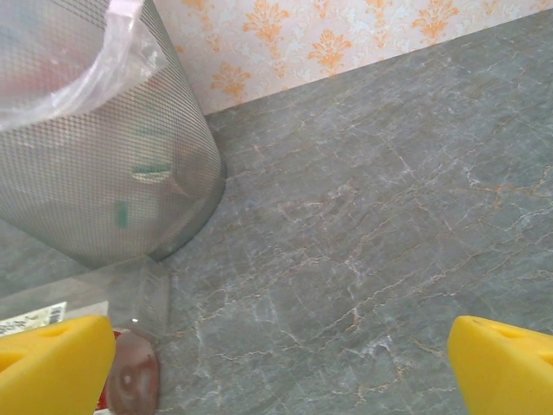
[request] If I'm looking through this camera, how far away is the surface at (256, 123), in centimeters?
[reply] 46
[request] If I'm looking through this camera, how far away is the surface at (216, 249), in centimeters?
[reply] 35
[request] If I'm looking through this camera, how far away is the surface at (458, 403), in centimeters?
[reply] 22
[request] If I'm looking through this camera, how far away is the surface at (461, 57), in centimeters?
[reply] 43
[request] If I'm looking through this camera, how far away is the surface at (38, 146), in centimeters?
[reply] 23
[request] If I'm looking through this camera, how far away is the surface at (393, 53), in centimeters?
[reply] 47
